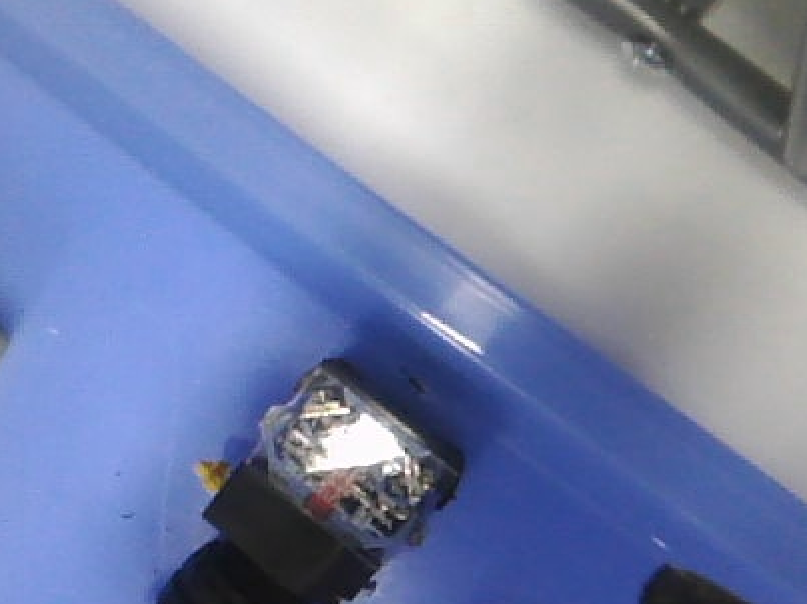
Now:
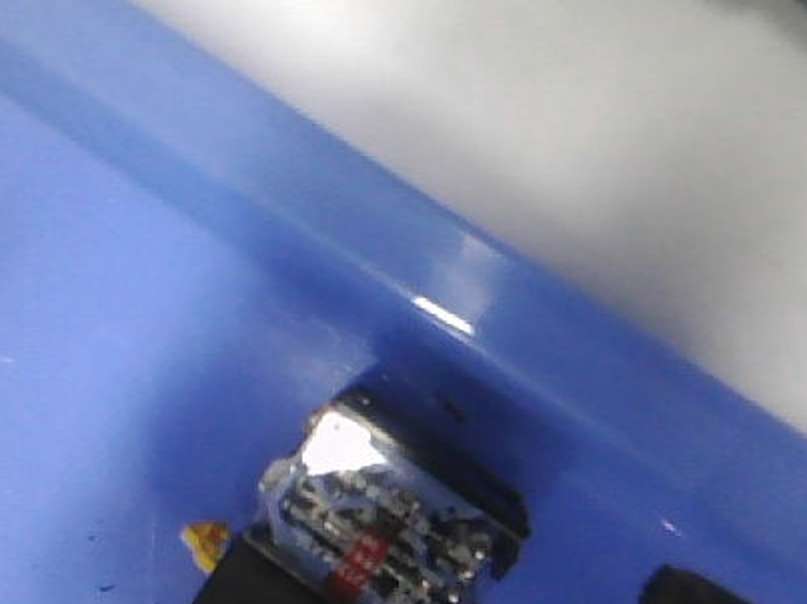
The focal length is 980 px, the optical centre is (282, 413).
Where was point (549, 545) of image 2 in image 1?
[483, 494]
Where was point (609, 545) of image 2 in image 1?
[529, 496]
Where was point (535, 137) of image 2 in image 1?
[490, 176]
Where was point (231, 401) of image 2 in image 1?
[239, 369]
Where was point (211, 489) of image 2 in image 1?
[218, 439]
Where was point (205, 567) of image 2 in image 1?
[212, 490]
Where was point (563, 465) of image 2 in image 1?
[497, 431]
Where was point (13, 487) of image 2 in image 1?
[56, 431]
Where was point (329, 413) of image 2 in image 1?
[318, 371]
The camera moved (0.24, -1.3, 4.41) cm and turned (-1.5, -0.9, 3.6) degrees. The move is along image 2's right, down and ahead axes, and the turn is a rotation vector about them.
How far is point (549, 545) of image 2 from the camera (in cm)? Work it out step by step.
Match in image 1: (483, 494)
Lens distortion: small
Corrected for the turn = (483, 494) rotated by (1.5, 0.9, -3.6) degrees = (503, 455)
Shift in y = 455 − 545 = -90 px
Pixels from centre = 455 − 413 = 42 px
Depth = (focal length × move down − pixels from centre × move ahead) ÷ shift = (980 × (-1.3) − 42 × 4.41) ÷ (-90) = (-1274 − 185.22) ÷ (-90) = -1459.22 ÷ (-90) = 16.2 cm
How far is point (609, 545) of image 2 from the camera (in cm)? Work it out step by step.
Match in image 1: (529, 496)
Lens distortion: small
Corrected for the turn = (529, 496) rotated by (1.5, 0.9, -3.6) degrees = (549, 454)
Shift in y = 454 − 545 = -91 px
Pixels from centre = 454 − 413 = 41 px
Depth = (focal length × move down − pixels from centre × move ahead) ÷ shift = (980 × (-1.3) − 41 × 4.41) ÷ (-91) = (-1274 − 180.81) ÷ (-91) = -1454.81 ÷ (-91) = 16.0 cm
